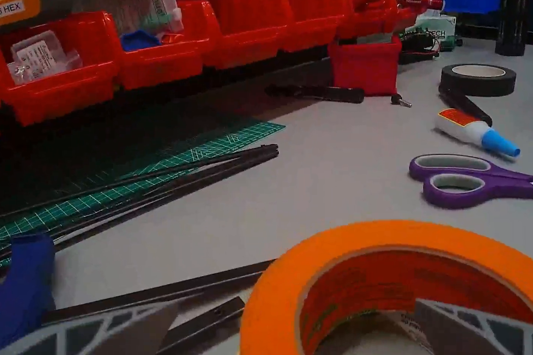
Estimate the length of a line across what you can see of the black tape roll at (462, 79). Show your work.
Physical span ≈ 10.6 cm
Opposite edges: (441, 77), (515, 82)
Span in the image = √((515 − 441)² + (82 − 77)²) = 74 px
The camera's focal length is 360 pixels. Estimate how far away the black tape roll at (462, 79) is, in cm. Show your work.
Distance = focal length × physical span / span in the image = 360 × 10.6 / 74 = 51.6 cm
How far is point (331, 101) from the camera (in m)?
0.535
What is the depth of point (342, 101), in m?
0.529
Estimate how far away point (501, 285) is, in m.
0.131
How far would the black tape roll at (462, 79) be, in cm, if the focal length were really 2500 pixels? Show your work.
Distance = focal length × physical span / span in the image = 2500 × 10.6 / 74 = 358.1 cm
